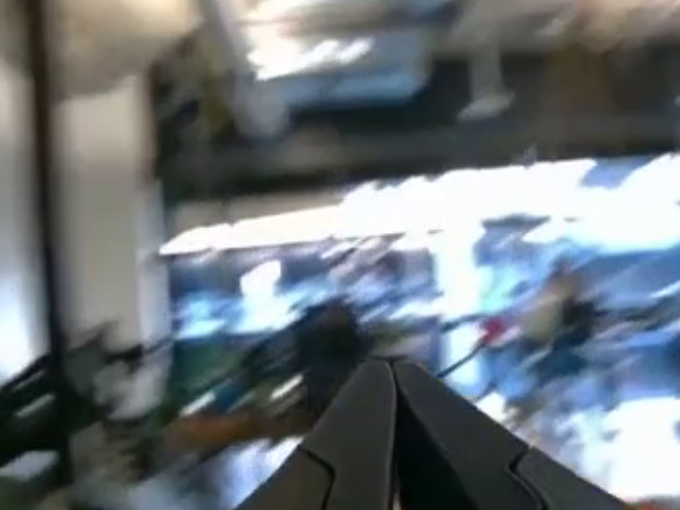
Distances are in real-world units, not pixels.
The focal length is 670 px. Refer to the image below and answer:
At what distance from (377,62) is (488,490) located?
15.000ft

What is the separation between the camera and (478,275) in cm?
439.6

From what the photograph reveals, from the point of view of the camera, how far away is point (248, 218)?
4567mm

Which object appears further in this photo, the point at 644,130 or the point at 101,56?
the point at 644,130

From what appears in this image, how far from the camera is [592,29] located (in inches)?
172.37

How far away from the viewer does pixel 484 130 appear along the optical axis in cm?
458.3

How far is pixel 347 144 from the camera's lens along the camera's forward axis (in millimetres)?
4637

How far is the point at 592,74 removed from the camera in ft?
15.07

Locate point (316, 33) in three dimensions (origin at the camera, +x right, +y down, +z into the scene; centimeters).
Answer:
(-14.9, -138.2, 425.0)

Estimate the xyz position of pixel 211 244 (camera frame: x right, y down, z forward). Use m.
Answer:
(-0.864, -0.066, 4.524)

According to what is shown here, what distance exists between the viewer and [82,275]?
4205 millimetres

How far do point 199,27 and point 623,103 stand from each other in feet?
9.26

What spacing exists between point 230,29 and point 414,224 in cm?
168.1

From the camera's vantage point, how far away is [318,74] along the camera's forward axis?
450.6cm

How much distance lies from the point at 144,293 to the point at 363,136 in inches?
71.00

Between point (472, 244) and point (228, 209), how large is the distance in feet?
5.44

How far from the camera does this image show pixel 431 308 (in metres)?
4.38

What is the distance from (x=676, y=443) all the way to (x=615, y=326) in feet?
2.60

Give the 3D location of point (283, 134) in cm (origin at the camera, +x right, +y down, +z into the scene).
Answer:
(-39.0, -83.1, 466.8)

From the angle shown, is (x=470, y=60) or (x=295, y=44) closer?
(x=295, y=44)
